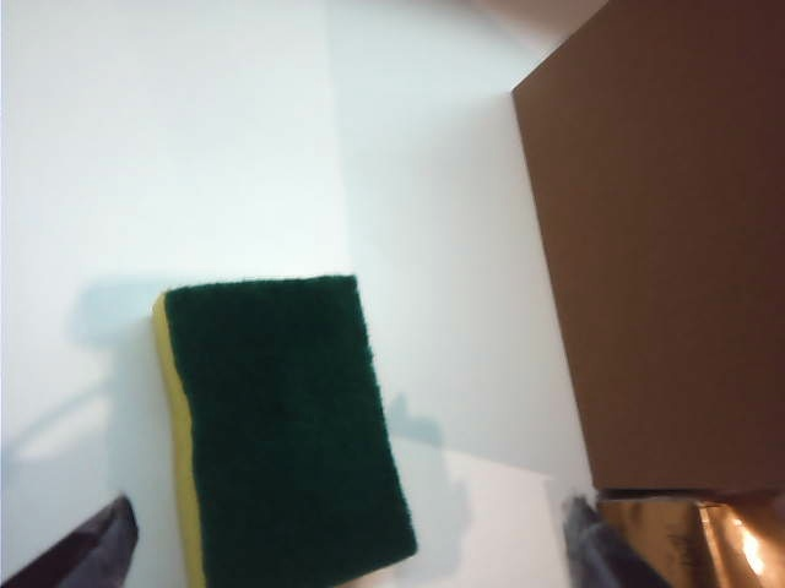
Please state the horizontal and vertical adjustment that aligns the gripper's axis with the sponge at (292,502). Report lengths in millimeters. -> Move the gripper 26 mm to the left and 61 mm down.
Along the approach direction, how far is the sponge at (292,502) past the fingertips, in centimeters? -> It's 5.6 cm.
